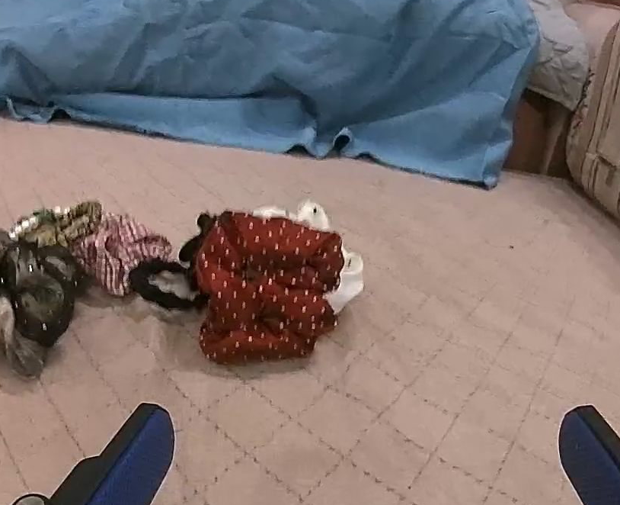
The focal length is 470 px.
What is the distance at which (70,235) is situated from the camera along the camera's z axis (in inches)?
11.49

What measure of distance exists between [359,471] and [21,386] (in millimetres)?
183

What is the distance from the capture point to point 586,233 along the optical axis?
0.510 m

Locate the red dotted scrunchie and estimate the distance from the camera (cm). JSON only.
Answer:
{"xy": [264, 291], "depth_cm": 24.5}

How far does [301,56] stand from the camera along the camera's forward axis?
1.907ft

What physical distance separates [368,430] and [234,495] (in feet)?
0.256

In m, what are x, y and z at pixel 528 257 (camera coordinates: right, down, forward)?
(0.215, 0.004, 0.426)

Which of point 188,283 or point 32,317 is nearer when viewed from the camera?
point 32,317

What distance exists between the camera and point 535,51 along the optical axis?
23.24 inches

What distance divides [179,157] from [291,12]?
248mm

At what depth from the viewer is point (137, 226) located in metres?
0.317

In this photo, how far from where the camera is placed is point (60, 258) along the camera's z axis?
0.253m

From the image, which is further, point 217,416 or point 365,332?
point 365,332

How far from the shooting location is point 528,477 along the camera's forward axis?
0.658 feet

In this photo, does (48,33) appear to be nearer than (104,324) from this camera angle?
No

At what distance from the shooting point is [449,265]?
388 millimetres

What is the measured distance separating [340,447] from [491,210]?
0.390 metres

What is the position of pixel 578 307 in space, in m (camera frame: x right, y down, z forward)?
(0.232, 0.047, 0.356)
